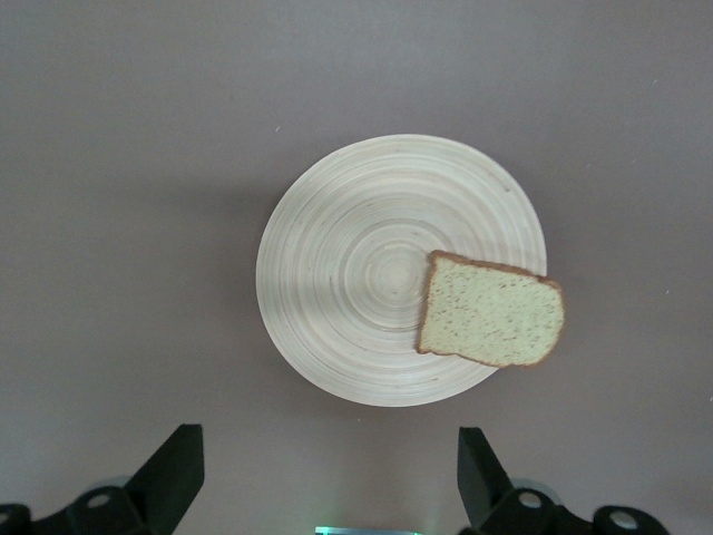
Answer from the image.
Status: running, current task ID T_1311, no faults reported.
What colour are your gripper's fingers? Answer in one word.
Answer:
Black
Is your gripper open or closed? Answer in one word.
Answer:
Open
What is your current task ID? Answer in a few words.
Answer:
Task ID T_1311
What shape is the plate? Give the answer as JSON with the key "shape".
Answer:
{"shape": "round"}
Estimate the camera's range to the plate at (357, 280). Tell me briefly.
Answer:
The camera is 47.0 cm from the plate at (357, 280).
